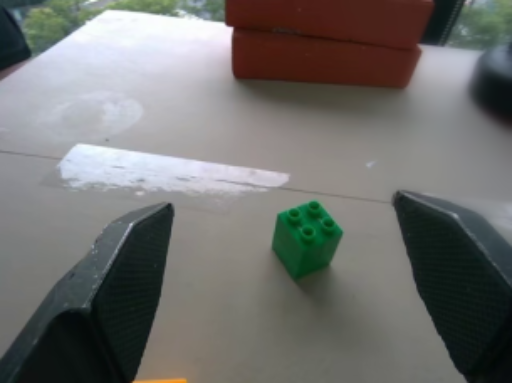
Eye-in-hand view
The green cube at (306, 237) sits 18 cm from the camera.
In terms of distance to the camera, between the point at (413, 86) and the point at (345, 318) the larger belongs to the point at (413, 86).
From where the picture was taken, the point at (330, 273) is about 21 cm away.
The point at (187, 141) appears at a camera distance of 31 cm.
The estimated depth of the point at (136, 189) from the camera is 26 cm.
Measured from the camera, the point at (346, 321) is 18 cm away.
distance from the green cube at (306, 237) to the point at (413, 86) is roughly 36 cm
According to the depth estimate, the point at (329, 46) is 38 cm from the camera.
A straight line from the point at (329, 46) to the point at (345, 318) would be 32 cm long.
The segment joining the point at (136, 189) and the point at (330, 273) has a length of 17 cm.
